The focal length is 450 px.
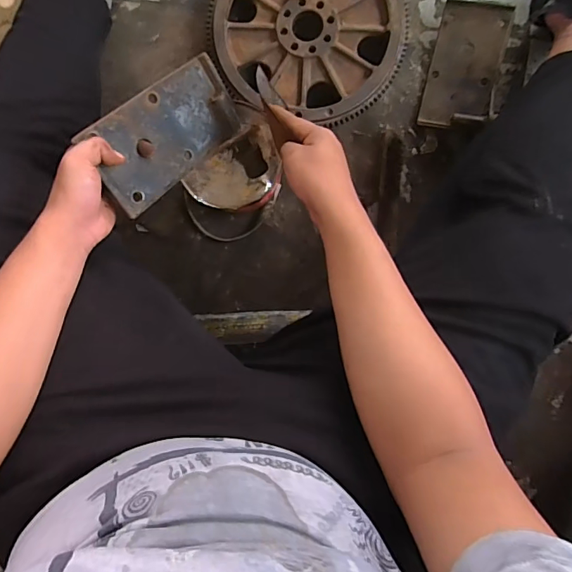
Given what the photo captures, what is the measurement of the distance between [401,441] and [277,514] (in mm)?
131

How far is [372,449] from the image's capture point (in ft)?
1.445

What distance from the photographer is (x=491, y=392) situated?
0.481 metres

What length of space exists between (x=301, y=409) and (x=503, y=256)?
11.51 inches

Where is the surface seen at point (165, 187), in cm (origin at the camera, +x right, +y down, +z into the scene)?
(-14.7, -11.9, 52.3)

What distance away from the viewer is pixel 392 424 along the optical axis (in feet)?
1.364

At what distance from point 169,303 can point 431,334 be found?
28.2 centimetres

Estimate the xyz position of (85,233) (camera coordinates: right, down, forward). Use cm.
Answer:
(-21.0, -5.5, 44.9)

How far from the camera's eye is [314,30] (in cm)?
68.3

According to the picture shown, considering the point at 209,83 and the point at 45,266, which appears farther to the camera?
the point at 209,83

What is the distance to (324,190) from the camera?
1.486 feet

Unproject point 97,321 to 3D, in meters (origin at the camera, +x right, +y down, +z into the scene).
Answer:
(-0.198, 0.037, 0.461)

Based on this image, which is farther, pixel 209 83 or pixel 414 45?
pixel 414 45

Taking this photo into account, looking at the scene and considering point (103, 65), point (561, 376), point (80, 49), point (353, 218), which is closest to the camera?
point (353, 218)

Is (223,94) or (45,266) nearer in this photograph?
(45,266)

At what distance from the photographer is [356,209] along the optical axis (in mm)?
452

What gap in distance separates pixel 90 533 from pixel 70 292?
0.751 ft

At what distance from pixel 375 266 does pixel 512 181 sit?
254mm

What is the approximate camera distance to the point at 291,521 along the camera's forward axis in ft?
1.110

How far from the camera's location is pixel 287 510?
0.346 metres

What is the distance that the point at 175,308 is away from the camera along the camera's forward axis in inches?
20.02

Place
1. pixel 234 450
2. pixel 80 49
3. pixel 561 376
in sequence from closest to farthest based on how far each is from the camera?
1. pixel 234 450
2. pixel 80 49
3. pixel 561 376

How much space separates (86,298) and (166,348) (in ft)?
0.329
